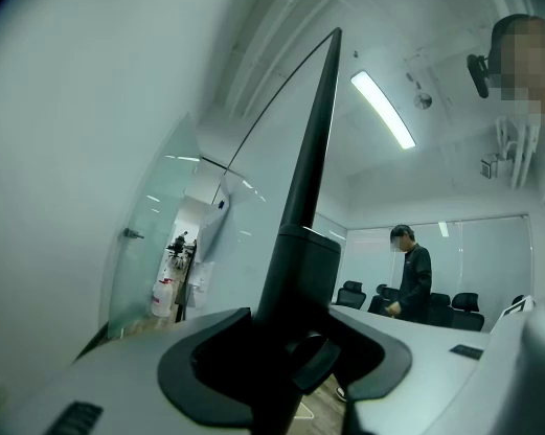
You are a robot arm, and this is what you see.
- Determine whether point (x=285, y=251) is positioned farther from the camera than point (x=376, y=213). (Y/N)
- N.
- need distance point (x=285, y=251) to point (x=344, y=287)
- It comes to 2.79 m.
- Could you estimate how far point (x=385, y=245) is from the camera?
- I'd say 2.57 m.
